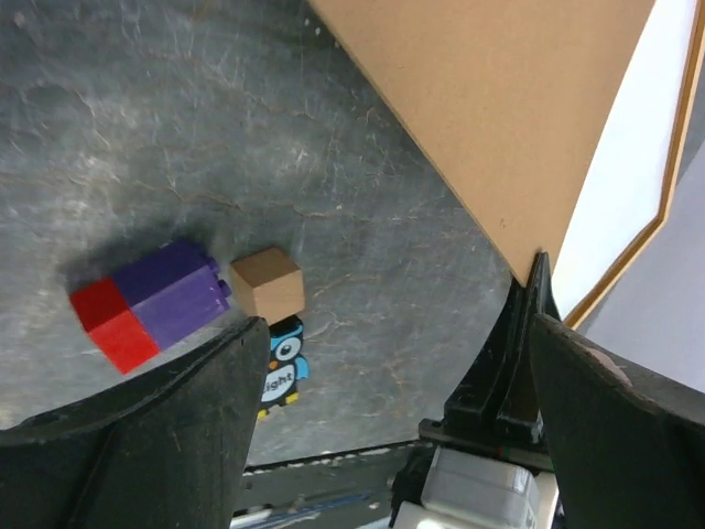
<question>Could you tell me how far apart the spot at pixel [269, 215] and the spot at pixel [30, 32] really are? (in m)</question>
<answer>0.130 m.</answer>
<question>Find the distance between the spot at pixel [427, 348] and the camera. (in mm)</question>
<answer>461 mm.</answer>
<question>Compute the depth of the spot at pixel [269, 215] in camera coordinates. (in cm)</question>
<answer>27.8 cm.</answer>
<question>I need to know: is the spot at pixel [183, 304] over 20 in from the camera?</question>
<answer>No.</answer>
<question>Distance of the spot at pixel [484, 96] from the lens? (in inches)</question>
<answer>8.5 in.</answer>
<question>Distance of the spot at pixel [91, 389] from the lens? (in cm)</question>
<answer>26.3 cm.</answer>
